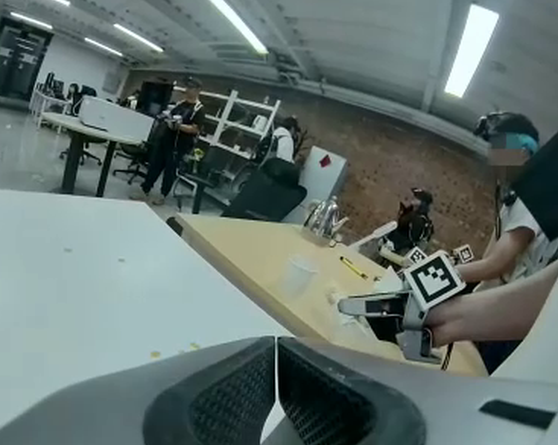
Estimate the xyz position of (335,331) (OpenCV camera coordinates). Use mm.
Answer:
(107, 206, 403)

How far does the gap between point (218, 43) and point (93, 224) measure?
14.414 feet

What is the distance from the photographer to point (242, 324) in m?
0.320

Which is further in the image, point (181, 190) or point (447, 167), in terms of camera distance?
point (181, 190)

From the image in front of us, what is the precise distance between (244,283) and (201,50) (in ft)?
16.723

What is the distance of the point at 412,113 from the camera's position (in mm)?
2929

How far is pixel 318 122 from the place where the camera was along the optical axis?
366.3 cm

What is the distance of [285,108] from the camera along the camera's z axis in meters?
3.848

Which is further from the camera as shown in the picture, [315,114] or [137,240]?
[315,114]

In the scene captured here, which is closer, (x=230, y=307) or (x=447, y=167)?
(x=230, y=307)

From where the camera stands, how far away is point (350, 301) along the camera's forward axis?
0.369 metres

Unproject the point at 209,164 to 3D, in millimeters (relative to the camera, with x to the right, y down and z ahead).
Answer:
(-1159, -969, 3680)

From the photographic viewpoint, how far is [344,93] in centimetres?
332.4

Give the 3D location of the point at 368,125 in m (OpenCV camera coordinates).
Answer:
(1.430, -1.552, 3.403)

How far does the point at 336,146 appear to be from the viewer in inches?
139.92

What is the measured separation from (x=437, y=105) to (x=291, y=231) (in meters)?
3.314

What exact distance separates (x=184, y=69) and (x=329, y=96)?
10.561ft

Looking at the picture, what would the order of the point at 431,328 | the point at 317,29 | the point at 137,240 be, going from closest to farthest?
the point at 431,328 → the point at 137,240 → the point at 317,29

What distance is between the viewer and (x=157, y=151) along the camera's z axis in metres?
2.389

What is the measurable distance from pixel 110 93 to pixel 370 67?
550.3 cm

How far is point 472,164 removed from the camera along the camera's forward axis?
112.32 inches

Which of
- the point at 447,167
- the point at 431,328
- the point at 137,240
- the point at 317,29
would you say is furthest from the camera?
the point at 447,167

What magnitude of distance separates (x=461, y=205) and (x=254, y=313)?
147.84 inches
